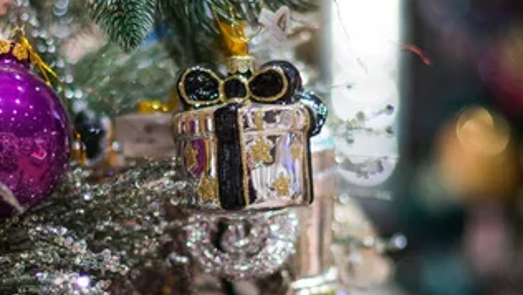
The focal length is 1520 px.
distance from camera to the purple ball ornament at pixel <15, 125>? Give it in m. A rough figure will do.

about 0.87 meters

Looking at this photo, what's the depth of the white ornament at pixel <242, 242>? Give it in m. A rough figure will do.

about 0.97 meters

Which is farther from the spot the photo was taken from, pixel <108, 216> or pixel <65, 24>?

pixel <65, 24>

Give the depth of pixel <23, 244> relative to the camera. Give it in m. A rough figure will do.

about 0.88 meters

Looking at this photo, what's the depth of pixel <192, 118>? Give it in m. A rough figure will do.

about 0.89 meters

How distant is the purple ball ornament at pixel <15, 125> from the white ornament at pixel <242, 242>? Give it in m. A rough figure will do.

about 0.18 meters

